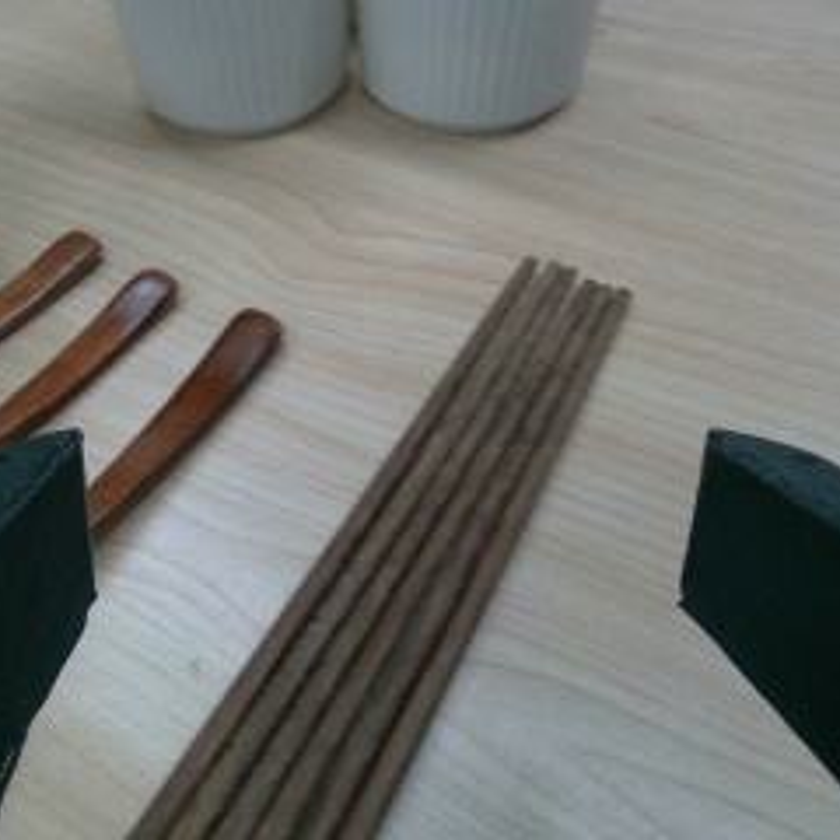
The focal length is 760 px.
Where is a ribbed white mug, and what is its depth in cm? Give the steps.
Position in the image: (236, 61)
Edges: (134, 68), (344, 68)
Apparent size = 344 − 134 = 210 px
True size ≈ 7.6 cm
Depth = focal length × true size / apparent size = 760 × 7.6 / 210 = 27.5 cm
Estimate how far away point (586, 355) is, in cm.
20.8
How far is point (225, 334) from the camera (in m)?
0.22
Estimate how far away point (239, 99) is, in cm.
26.9
